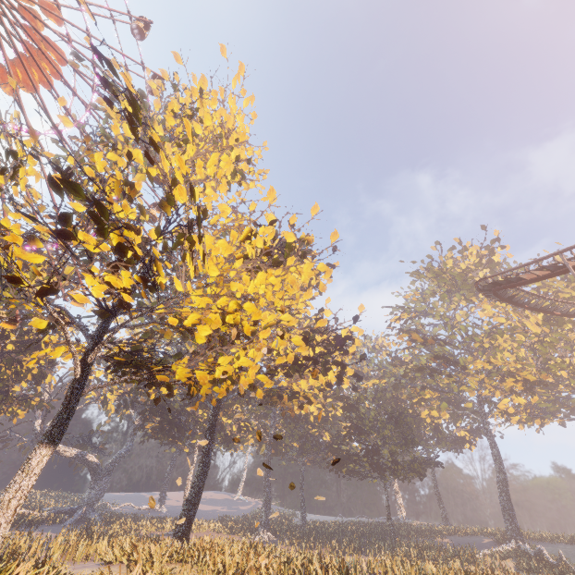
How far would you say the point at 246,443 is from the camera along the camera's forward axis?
46.8 meters

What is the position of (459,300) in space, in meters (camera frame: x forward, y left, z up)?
(46.72, -27.15, -2.13)

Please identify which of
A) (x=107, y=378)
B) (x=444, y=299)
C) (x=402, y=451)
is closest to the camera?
(x=402, y=451)

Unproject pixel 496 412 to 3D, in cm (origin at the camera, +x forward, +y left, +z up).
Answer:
(4249, -3001, -1796)

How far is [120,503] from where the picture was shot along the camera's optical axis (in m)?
66.0

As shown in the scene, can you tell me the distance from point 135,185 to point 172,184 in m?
2.47

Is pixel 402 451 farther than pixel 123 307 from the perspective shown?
Yes

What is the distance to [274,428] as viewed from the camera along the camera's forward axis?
1919 inches

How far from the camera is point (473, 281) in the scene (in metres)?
48.0

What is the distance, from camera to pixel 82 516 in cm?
4203

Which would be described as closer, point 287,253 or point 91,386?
point 91,386

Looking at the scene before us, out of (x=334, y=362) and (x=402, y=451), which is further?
(x=402, y=451)

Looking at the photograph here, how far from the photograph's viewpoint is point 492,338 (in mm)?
38950

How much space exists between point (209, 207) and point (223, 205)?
2097 mm

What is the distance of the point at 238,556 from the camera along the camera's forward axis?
16183 mm

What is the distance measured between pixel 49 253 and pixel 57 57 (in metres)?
15.1

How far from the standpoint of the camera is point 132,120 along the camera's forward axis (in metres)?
7.85

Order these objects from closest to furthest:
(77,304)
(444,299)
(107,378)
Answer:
(77,304) → (107,378) → (444,299)

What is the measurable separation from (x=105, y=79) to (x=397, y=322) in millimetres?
52877

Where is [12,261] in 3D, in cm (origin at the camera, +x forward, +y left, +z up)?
(726, 679, 65)

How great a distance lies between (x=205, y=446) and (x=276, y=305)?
17.5m

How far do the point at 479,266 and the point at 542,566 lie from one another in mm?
35723

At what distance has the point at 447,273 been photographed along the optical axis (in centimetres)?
5055
